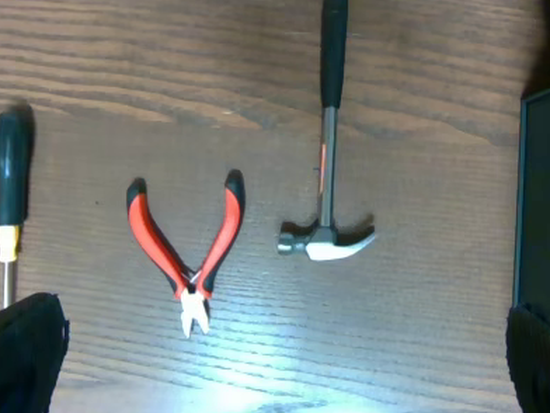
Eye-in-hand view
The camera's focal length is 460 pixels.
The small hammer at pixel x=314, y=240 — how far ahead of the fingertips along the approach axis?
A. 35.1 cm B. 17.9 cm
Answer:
B
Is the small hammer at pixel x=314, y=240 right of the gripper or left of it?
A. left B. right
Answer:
B
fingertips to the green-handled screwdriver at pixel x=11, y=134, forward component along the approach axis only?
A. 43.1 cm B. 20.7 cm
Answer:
B
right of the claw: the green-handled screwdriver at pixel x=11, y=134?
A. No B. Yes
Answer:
A
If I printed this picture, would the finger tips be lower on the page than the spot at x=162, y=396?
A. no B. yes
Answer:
A
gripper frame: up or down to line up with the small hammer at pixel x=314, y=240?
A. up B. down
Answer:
B
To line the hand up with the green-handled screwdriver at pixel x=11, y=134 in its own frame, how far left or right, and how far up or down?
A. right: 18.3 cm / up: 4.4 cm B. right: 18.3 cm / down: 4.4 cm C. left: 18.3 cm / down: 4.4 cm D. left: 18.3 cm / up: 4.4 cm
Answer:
C
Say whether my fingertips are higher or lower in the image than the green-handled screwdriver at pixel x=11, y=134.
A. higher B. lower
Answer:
B
